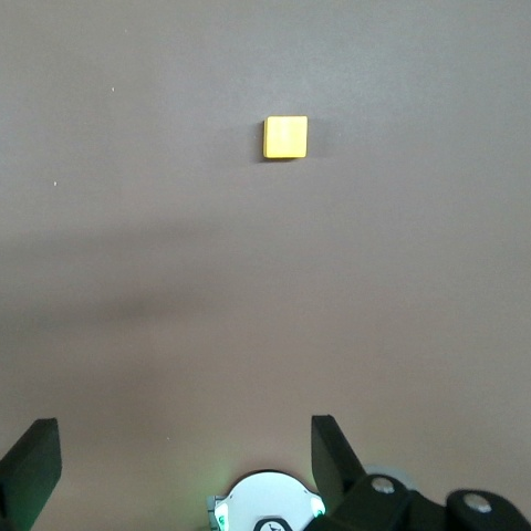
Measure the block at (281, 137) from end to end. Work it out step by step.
Actual size ≈ 5.3 cm
Endpoints: (264, 137), (306, 137)
Apparent size = 306 - 264 = 42 px
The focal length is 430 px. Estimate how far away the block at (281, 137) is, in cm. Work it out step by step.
Distance = focal length * actual size / apparent size = 430 * 5.3 / 42 = 54.3 cm
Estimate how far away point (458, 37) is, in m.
0.53
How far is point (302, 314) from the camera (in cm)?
64.1
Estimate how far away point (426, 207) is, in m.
0.59
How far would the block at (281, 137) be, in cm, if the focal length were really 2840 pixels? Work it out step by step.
Distance = focal length * actual size / apparent size = 2840 * 5.3 / 42 = 358.4 cm
